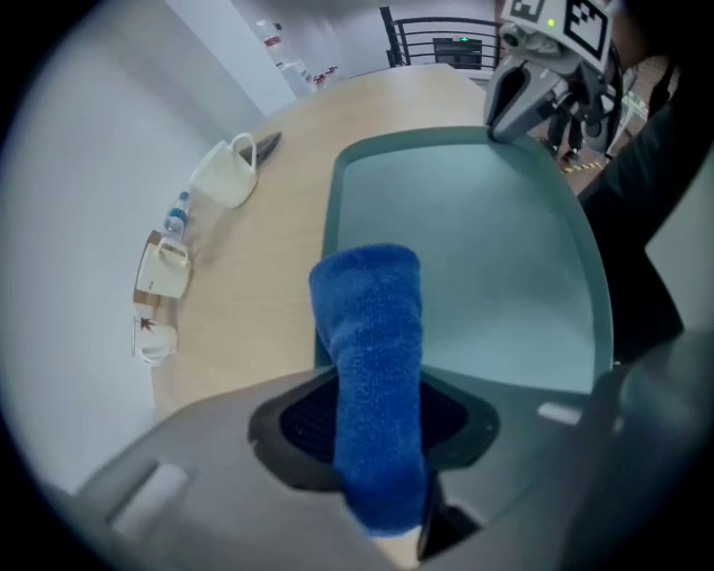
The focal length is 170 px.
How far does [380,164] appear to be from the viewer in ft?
0.54

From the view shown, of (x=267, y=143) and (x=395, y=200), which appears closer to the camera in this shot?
(x=395, y=200)

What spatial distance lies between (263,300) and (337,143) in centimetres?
23.4

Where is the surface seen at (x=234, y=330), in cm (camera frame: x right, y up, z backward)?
(-15.1, -5.8, -16.7)

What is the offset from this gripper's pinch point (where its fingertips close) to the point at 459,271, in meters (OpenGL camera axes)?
(0.065, 0.061, -0.005)

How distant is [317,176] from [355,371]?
21.9 cm

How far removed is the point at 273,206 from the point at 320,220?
0.09m

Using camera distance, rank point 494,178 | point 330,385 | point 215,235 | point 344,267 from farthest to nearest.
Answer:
point 215,235, point 494,178, point 344,267, point 330,385

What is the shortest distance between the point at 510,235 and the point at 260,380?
266 mm

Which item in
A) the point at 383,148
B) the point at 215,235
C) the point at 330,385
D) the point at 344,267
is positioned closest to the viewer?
the point at 330,385

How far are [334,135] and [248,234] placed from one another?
0.20 meters

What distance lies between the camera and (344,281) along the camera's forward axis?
0.10m

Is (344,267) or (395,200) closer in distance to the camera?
(344,267)

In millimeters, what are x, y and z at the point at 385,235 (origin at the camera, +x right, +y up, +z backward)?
(20, 39, -140)

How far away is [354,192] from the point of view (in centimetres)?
16.3

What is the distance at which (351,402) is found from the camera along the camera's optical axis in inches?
2.78

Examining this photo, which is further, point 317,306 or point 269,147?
point 269,147

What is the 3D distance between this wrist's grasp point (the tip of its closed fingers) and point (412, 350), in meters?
0.04

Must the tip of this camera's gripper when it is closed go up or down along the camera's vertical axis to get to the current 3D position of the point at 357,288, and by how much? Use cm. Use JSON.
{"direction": "up", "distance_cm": 5.0}

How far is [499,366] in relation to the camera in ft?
0.29

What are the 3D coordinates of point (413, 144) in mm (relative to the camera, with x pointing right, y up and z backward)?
(59, 157, -156)

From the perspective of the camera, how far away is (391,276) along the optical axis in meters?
0.09

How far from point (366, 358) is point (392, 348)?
0.043ft

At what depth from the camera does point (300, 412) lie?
0.06 meters

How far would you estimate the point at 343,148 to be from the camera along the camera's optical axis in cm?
19.3

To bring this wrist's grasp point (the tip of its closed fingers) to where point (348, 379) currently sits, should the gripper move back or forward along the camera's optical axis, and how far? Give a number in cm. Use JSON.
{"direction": "back", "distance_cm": 3.4}

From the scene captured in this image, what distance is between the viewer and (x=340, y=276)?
0.10 m
